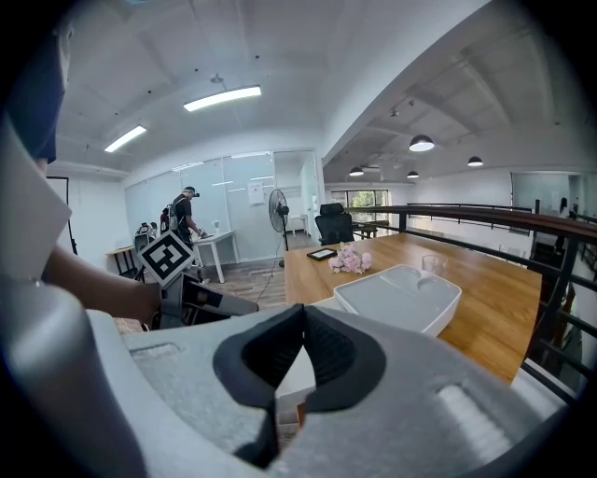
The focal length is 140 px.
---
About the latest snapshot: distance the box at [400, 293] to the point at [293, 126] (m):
3.70
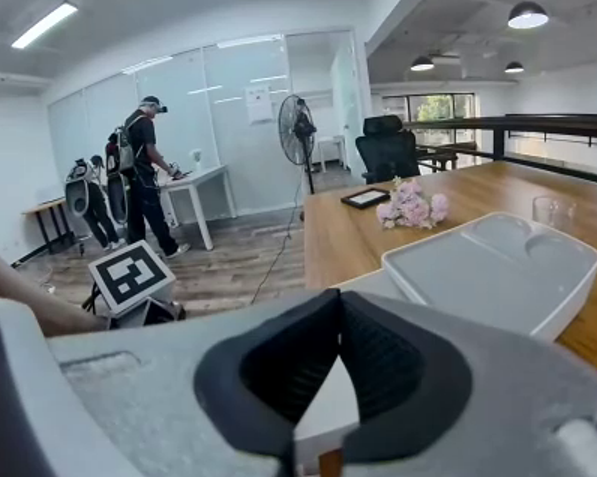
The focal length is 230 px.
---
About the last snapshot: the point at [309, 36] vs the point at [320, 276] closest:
point at [320, 276]
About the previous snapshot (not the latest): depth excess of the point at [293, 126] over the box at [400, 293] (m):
2.52
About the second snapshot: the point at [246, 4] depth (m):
2.03
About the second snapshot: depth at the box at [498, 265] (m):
0.23
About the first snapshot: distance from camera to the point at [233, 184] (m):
2.89
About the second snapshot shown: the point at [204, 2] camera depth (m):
2.00
